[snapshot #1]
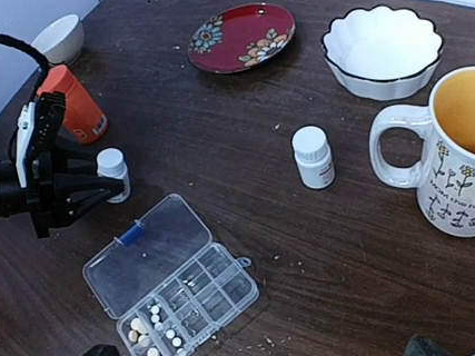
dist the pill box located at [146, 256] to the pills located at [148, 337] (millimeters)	84
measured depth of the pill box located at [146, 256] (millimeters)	367
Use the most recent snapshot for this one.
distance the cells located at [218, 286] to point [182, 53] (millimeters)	372
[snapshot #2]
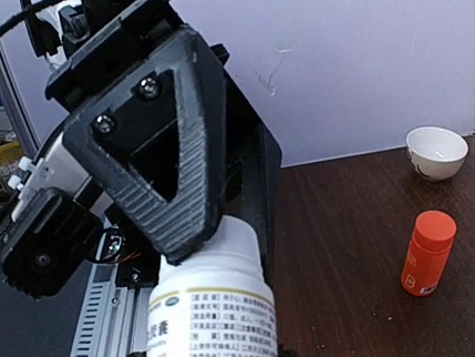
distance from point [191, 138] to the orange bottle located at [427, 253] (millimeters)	394
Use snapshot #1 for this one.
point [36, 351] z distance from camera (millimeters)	349
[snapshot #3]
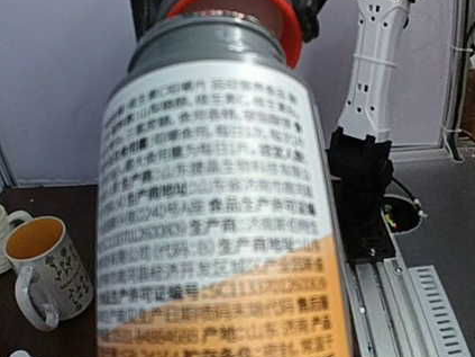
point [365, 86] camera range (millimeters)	457
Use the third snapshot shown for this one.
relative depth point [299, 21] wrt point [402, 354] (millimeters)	-254
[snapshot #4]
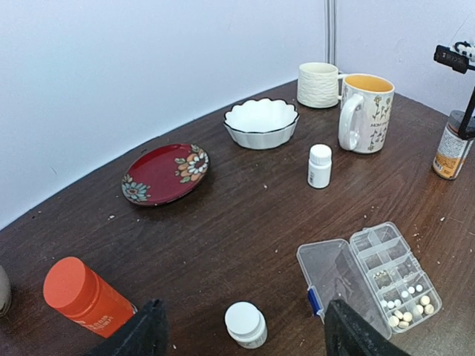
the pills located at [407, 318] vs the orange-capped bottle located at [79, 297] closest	orange-capped bottle
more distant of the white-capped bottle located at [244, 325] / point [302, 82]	point [302, 82]
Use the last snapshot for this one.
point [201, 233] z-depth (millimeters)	324
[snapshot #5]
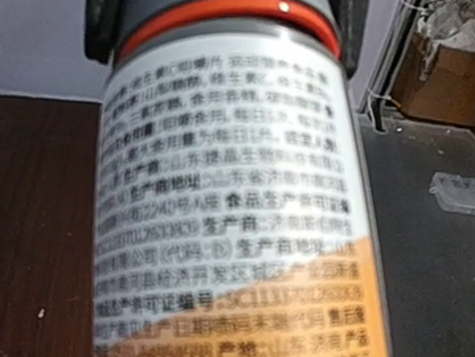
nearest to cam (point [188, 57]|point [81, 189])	point [188, 57]
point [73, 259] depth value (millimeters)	420
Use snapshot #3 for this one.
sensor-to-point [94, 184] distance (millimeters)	750
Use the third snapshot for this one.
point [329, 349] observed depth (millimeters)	54
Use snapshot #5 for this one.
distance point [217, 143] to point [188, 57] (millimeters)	16
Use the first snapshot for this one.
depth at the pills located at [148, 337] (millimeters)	318
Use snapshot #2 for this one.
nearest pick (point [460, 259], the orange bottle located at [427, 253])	orange bottle located at [427, 253]
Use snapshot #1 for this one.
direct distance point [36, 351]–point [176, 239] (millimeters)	209
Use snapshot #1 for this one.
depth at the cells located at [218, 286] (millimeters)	326
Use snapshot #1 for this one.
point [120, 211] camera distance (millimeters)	417
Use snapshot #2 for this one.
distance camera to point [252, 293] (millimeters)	85
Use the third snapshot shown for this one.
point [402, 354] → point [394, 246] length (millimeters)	179
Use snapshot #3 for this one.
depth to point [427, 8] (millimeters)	586
